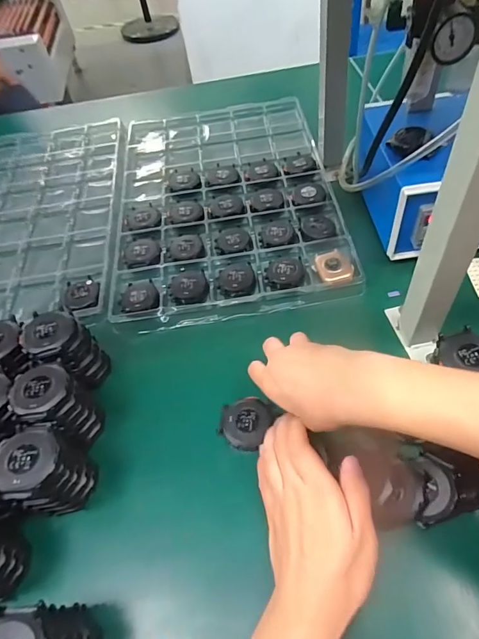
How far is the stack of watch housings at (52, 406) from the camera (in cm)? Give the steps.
Opposite edges: (12, 383), (104, 420)
Real span ≈ 9.0 cm
Span in the image = √((104 − 12)² + (420 − 383)²) = 99 px
Focal length ≈ 400 px
Depth = focal length × real span / span in the image = 400 × 9.0 / 99 = 36.4 cm
